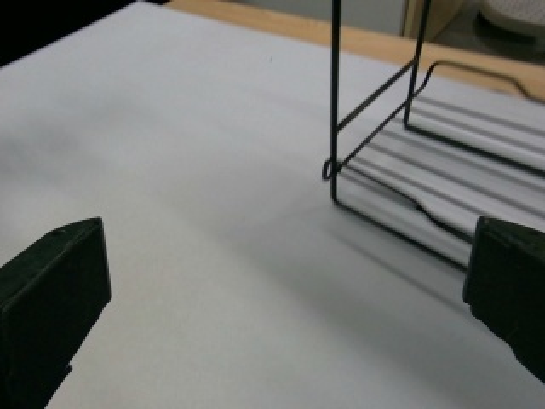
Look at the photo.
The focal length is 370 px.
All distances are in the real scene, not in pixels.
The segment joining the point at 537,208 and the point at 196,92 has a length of 32.7 centimetres.
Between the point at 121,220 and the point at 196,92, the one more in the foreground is the point at 121,220.
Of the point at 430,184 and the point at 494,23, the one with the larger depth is the point at 494,23.
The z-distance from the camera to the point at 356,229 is 26.3 centimetres.
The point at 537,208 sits 26.2 centimetres from the camera.
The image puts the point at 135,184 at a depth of 31.4 centimetres.
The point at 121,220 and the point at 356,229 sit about 18.1 centimetres from each other.
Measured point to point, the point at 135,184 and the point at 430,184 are 23.9 centimetres apart.
